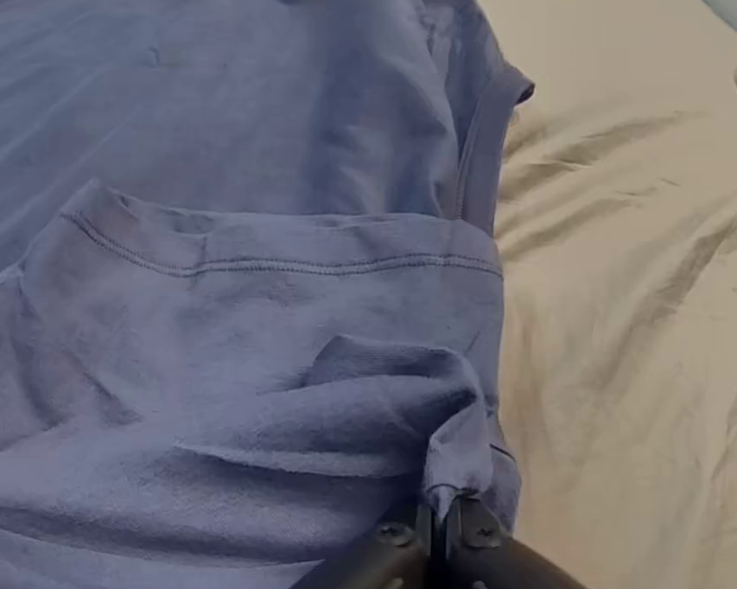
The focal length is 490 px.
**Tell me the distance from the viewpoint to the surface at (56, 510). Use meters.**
roughly 0.127 m

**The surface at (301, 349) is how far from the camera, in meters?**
roughly 0.159 m

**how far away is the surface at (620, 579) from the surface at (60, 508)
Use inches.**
roughly 7.1 in

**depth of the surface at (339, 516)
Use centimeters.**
roughly 13.0 cm

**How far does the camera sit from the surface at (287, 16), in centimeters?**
roughly 27.7 cm

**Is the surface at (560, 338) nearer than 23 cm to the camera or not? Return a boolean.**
true

